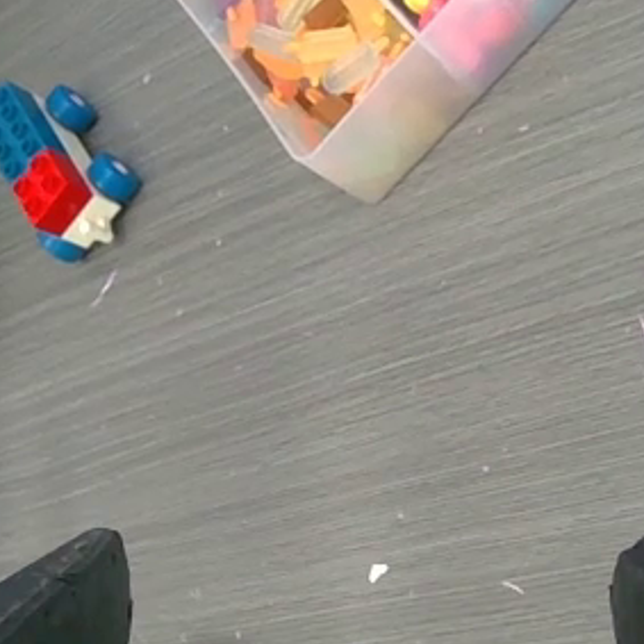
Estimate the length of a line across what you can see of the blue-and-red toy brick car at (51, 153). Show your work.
Actual span ≈ 10.8 cm
Opposite edges: (6, 83), (109, 241)
Span in pixels = √((109 − 6)² + (241 − 83)²) = 189 px
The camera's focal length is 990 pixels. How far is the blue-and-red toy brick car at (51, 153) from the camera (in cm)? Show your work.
Distance = focal length × actual span ÷ span in pixels = 990 × 10.8 ÷ 189 = 56.6 cm
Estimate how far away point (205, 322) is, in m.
0.509
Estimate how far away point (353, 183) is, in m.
0.441
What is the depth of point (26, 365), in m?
0.580
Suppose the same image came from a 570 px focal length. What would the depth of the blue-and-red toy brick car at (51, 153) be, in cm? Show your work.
Distance = focal length × actual span ÷ span in pixels = 570 × 10.8 ÷ 189 = 32.6 cm
